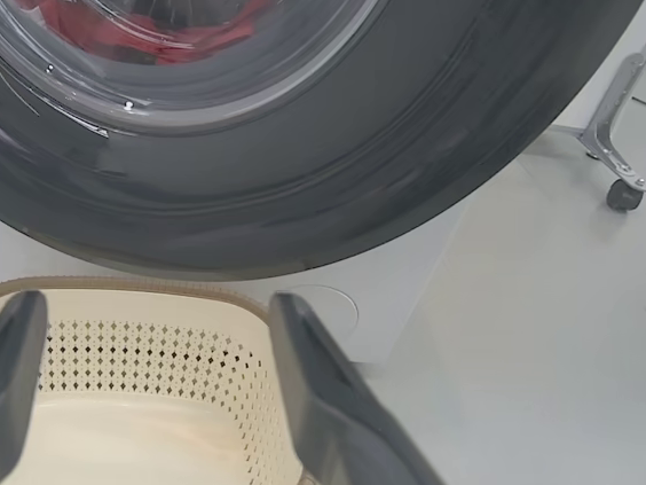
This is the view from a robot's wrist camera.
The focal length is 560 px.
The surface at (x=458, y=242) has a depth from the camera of eight hundred fifty-six millimetres.
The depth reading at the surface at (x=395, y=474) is seventy-nine millimetres.
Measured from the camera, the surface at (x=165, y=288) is four hundred fifty millimetres away.
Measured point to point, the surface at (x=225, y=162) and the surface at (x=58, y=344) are two hundred twenty millimetres apart.
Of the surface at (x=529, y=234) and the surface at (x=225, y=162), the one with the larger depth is the surface at (x=529, y=234).
